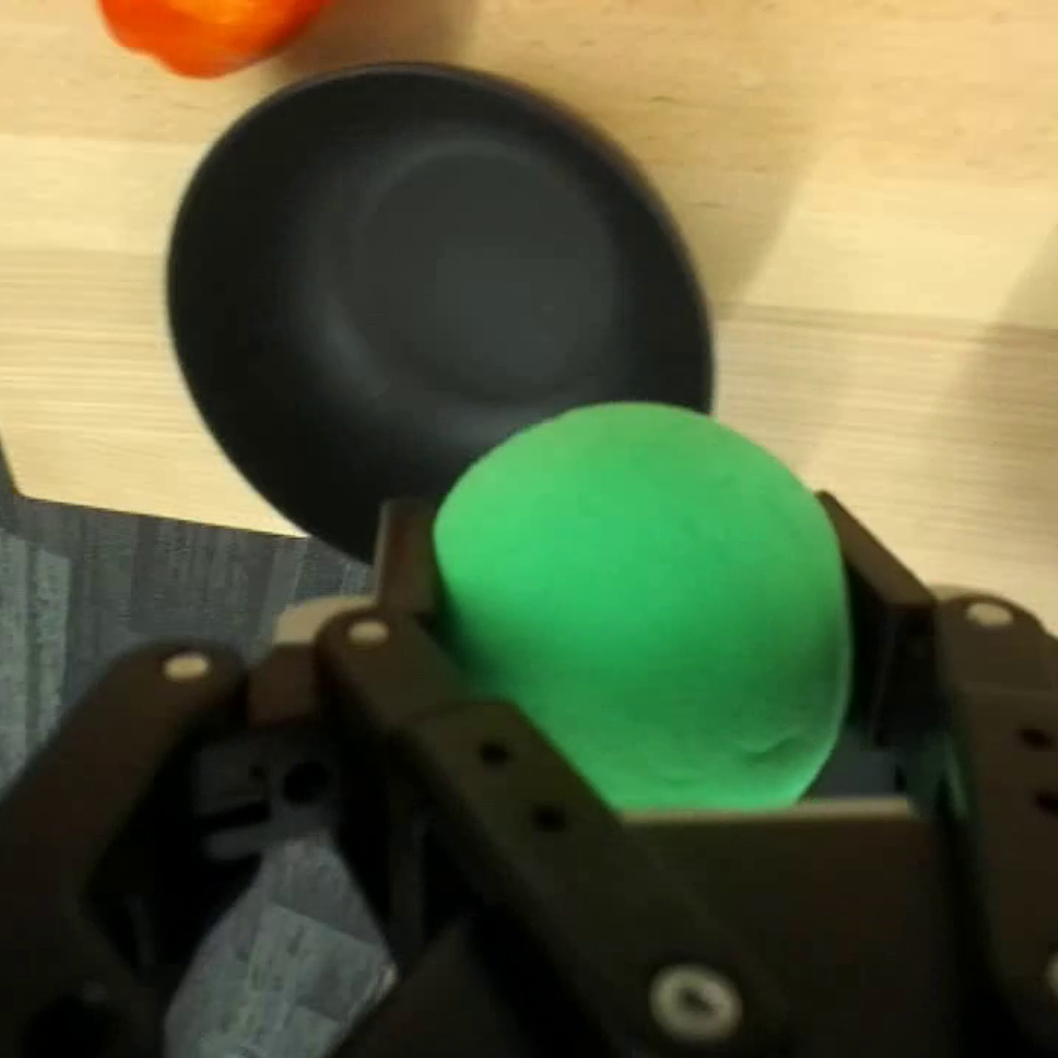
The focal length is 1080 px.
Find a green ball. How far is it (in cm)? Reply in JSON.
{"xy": [632, 534], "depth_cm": 13.3}
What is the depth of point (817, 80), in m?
0.307
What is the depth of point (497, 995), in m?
0.075
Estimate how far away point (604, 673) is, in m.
0.130
